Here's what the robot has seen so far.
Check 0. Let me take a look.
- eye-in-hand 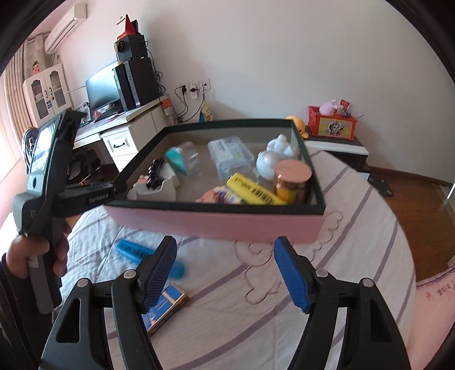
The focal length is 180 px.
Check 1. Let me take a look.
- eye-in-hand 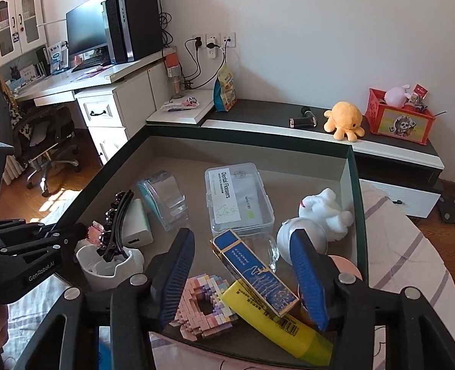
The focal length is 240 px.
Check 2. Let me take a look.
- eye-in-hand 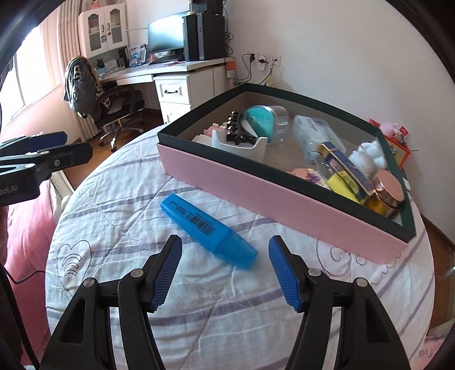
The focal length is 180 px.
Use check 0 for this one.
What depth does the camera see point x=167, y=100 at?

46.7 inches.

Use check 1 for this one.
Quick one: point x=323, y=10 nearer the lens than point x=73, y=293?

No.

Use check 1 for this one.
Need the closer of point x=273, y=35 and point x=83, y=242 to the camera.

Point x=83, y=242.

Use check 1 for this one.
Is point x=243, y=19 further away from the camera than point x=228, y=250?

Yes.

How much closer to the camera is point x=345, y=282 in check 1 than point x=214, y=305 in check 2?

1.7 inches.

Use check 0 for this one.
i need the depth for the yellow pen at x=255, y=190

8.0 inches.

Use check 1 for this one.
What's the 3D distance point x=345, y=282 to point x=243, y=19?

50.0 inches.

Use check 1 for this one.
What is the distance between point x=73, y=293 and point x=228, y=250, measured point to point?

4.7 inches.

